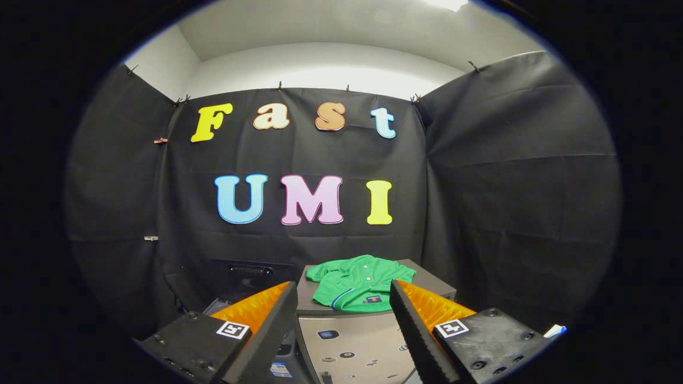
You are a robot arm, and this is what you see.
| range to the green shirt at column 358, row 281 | 434mm. |
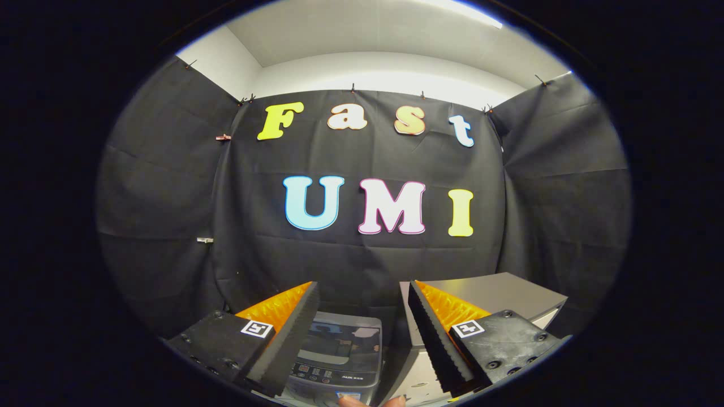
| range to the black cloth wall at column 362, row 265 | 875mm. |
